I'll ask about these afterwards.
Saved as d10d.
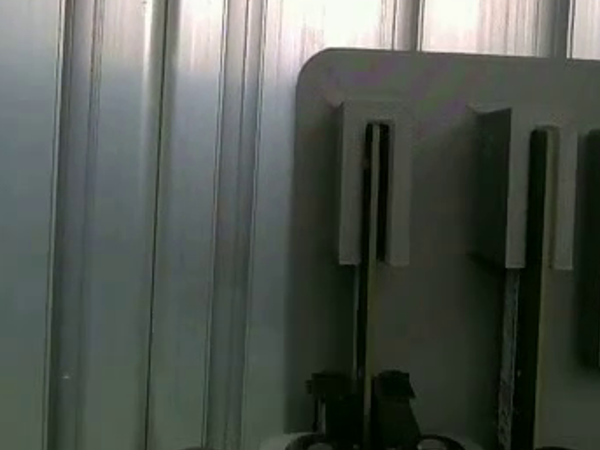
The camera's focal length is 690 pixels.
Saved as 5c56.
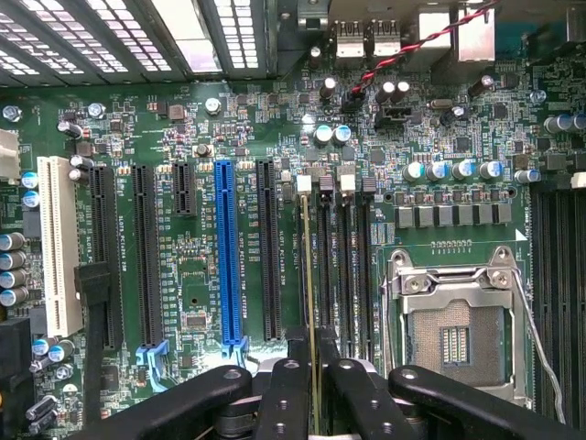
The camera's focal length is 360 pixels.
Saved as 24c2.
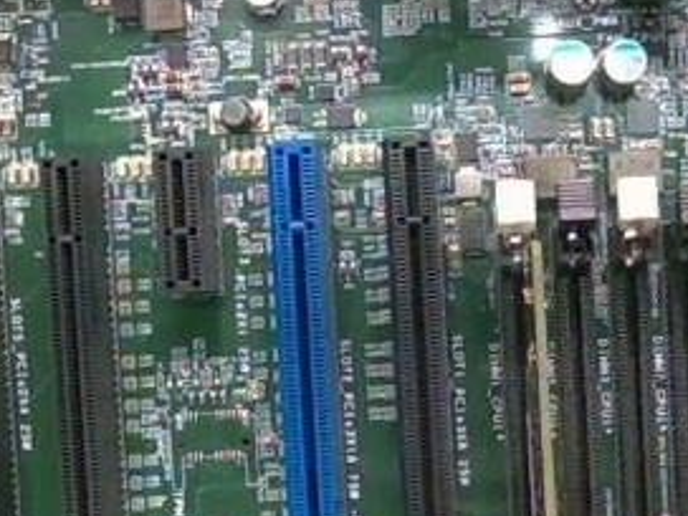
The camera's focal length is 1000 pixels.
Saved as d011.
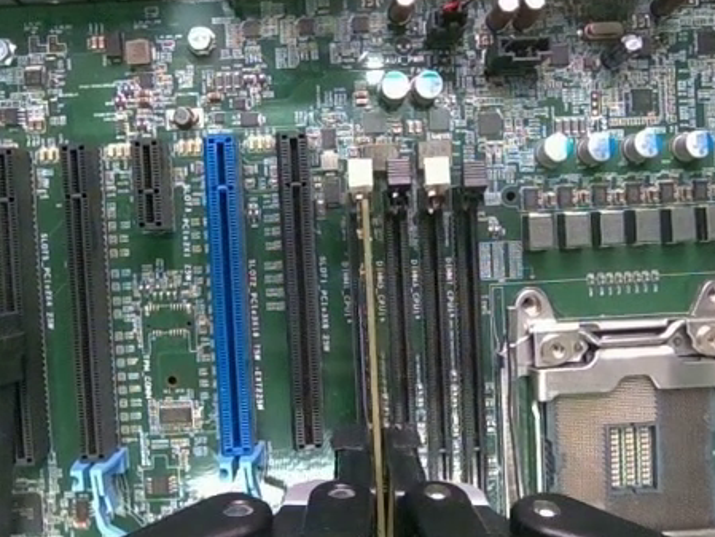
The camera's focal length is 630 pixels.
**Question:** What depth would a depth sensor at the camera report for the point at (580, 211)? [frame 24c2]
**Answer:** roughly 16.3 cm

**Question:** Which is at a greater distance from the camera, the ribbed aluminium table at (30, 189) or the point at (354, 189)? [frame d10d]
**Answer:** the ribbed aluminium table at (30, 189)

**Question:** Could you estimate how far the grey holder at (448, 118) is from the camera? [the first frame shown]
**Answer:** roughly 16.8 cm

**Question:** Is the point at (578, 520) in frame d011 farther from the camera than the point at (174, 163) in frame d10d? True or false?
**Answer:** false

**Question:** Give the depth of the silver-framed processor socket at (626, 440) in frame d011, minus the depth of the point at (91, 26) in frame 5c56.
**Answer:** 6.0 cm

